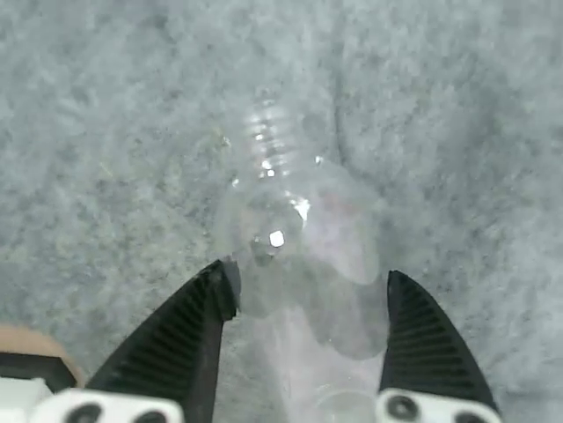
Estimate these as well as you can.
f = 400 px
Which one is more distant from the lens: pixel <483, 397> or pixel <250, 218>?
pixel <250, 218>
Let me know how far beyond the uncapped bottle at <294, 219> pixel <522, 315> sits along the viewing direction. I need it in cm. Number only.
3.4
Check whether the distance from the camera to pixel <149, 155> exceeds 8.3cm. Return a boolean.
True
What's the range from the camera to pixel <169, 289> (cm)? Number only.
13.3
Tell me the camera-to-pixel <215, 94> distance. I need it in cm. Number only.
11.4
